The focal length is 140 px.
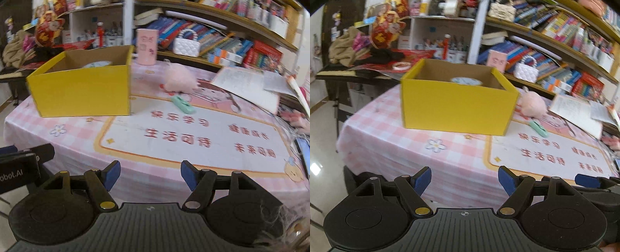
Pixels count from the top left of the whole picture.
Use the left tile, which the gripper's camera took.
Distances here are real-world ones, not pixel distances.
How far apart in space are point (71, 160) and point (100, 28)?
2.200ft

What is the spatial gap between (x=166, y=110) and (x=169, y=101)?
4.1 cm

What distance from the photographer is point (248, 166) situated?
0.787 feet

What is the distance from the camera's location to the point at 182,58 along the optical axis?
633mm

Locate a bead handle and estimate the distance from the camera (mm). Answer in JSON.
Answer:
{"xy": [195, 33], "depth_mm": 572}

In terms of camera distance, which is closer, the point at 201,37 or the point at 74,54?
the point at 74,54

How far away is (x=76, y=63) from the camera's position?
15.84 inches

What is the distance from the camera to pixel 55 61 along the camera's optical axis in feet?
1.065

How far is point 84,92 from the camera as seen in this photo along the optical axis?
0.267 m

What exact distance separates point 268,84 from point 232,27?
1.303 ft

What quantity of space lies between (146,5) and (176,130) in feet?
2.333

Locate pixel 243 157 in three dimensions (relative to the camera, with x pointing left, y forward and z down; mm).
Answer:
(-195, 256, 60)

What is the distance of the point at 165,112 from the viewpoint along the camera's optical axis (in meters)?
0.344

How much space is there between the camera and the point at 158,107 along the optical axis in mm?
356

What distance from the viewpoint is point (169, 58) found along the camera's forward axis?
65.7 cm

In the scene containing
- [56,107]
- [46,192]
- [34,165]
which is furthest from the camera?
[56,107]

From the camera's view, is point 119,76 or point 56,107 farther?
point 56,107

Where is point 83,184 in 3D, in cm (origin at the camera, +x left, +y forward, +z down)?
(4.2, 8.1, 3.5)
